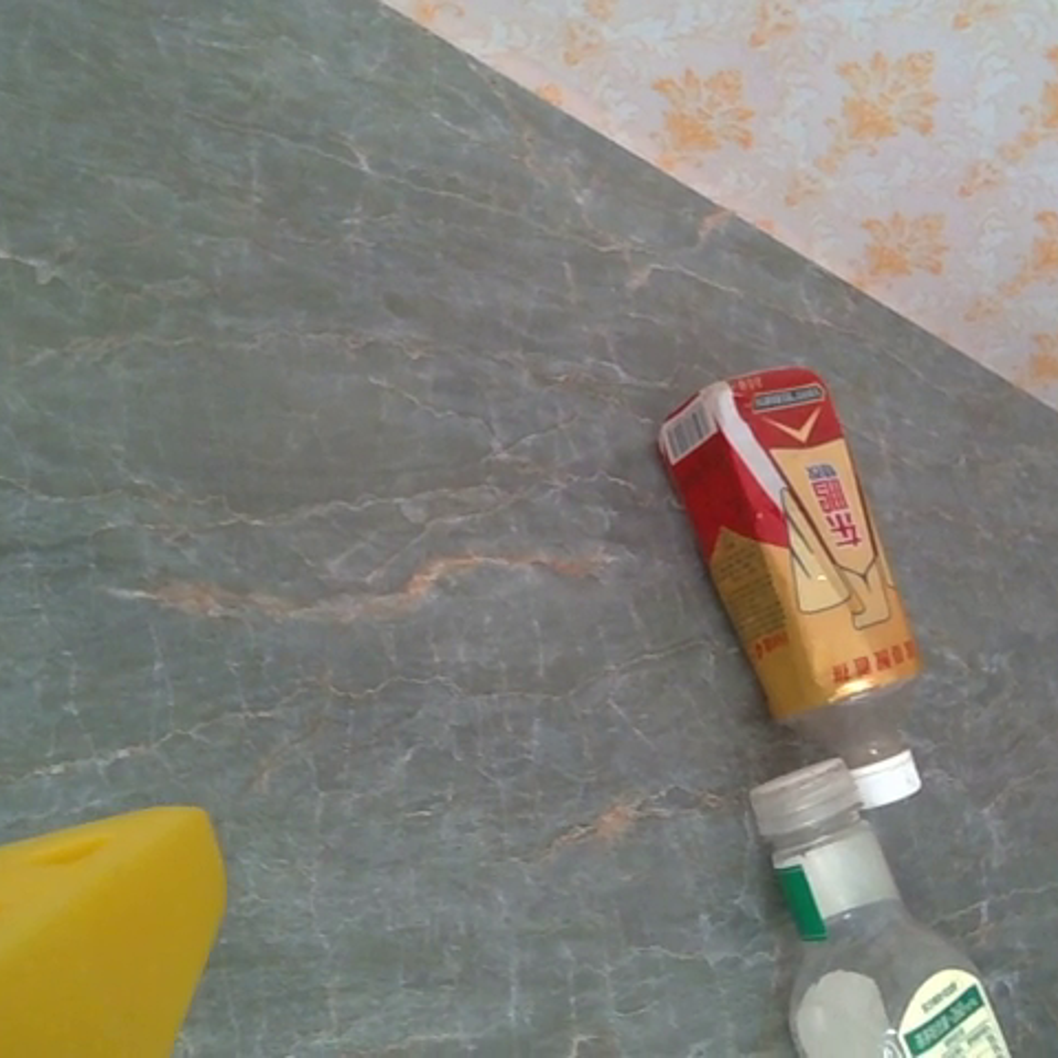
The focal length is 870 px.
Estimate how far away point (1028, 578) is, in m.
0.51
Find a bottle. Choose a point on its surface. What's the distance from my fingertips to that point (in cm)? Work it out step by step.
Where the fingertips would meet: at (650, 851), depth: about 9.4 cm
Bottle: at (754, 452), depth: about 34.9 cm
Forward = object depth - fingertip depth = 34.9 - 9.4 = 25.5 cm
Right of the fingertips: about 4.5 cm
Down from the fingertips: about -6.6 cm
Distance = sqrt(forward^2 + right^2 + down^2) = sqrt(25.5^2 + 4.5^2 + (-6.6)^2) = 26.7 cm
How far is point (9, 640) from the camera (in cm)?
24.6
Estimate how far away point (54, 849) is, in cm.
8.0
